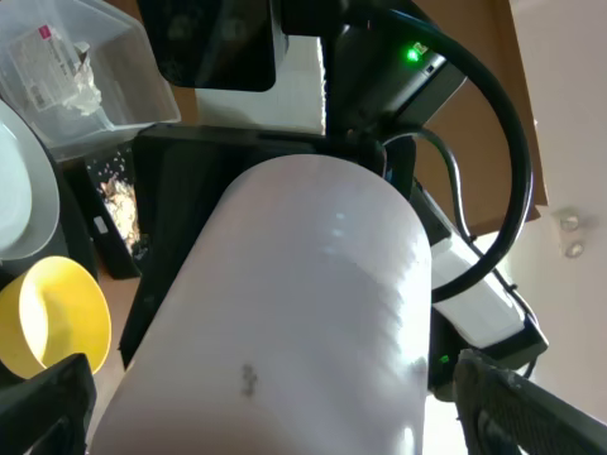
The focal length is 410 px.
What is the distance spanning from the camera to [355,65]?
0.198 m

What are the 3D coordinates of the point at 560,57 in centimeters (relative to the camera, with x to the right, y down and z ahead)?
(129.3, -85.8, 214.3)

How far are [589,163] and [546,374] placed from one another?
1.404 metres

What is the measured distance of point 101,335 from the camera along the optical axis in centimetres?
41.8

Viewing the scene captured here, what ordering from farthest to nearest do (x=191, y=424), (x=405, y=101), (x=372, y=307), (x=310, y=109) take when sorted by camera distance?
(x=405, y=101)
(x=310, y=109)
(x=372, y=307)
(x=191, y=424)

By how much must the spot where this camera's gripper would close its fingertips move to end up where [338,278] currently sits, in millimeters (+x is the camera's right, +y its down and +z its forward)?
(15, -23, -5)

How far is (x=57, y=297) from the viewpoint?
0.411 m

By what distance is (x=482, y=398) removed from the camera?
0.279ft

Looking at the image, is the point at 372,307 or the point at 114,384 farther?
the point at 114,384

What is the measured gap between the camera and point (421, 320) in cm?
10.1

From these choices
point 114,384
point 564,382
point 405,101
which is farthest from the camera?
point 564,382

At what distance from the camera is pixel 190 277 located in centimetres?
9.3

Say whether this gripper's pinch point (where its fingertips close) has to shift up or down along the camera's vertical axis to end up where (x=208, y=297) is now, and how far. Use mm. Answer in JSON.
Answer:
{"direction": "up", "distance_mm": 19}

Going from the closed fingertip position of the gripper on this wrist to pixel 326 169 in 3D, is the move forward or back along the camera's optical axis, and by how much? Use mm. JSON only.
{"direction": "forward", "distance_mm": 26}

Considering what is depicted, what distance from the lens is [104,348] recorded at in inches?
16.07

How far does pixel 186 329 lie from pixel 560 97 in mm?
2637

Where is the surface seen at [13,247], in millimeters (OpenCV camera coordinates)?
(-289, 20, 388)

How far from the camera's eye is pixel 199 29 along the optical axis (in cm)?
12.8

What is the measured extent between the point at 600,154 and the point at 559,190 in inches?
10.36

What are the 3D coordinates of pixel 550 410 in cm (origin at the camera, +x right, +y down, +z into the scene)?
(3.9, 2.9, 6.8)

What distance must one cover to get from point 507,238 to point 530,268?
2.809m

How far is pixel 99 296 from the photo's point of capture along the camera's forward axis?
1.402 ft

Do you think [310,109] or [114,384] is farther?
[114,384]

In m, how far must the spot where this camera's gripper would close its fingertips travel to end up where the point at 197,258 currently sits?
0.032

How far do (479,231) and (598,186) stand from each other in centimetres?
192.5

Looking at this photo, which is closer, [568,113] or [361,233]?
[361,233]

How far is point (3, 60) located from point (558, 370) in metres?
3.307
